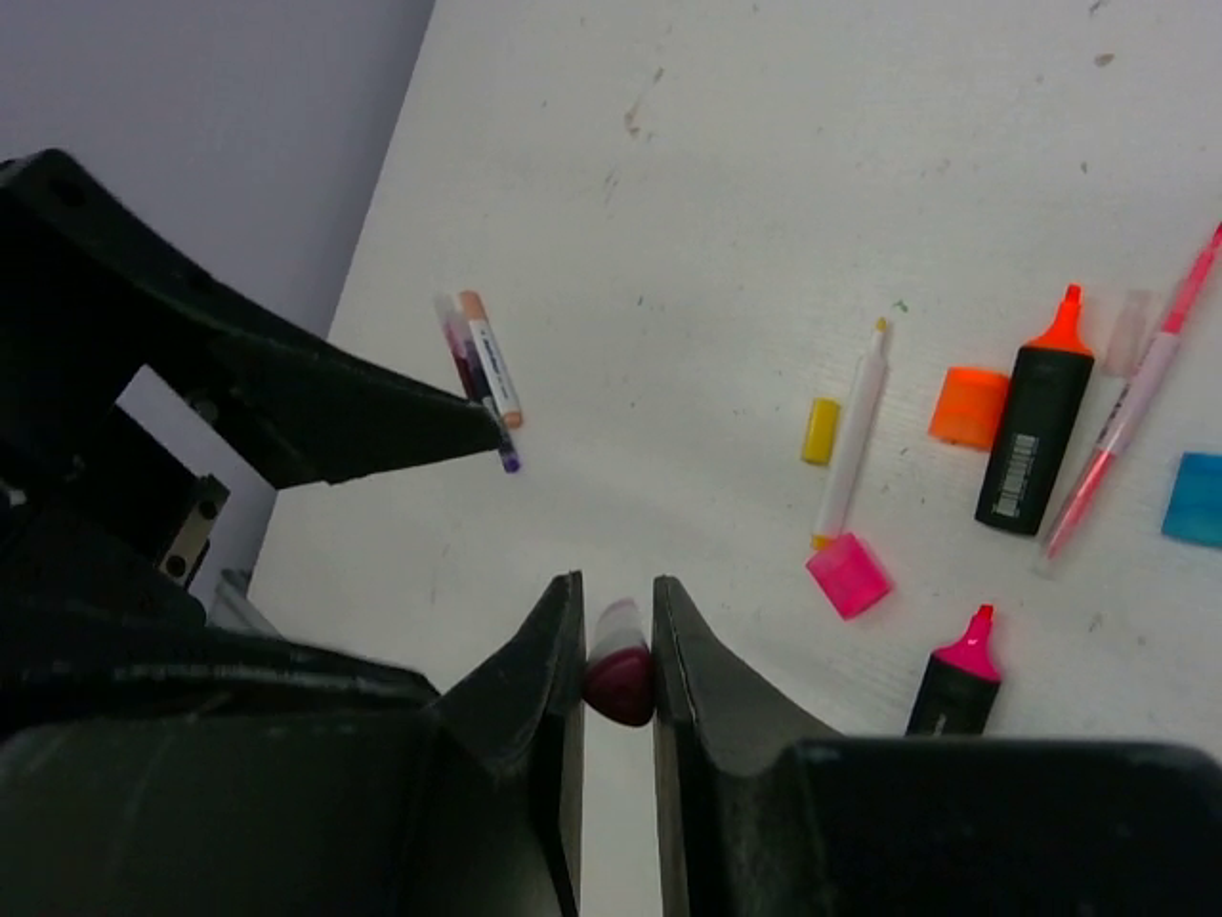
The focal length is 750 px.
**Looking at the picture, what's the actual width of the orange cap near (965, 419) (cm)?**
2.5 cm

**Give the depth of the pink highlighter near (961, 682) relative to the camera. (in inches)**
11.5 in

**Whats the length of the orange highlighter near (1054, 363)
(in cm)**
10.0 cm

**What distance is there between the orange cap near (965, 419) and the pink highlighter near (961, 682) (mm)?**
107 mm

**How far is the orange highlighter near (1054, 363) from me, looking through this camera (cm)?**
28.9 cm

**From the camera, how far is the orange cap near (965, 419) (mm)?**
312 mm

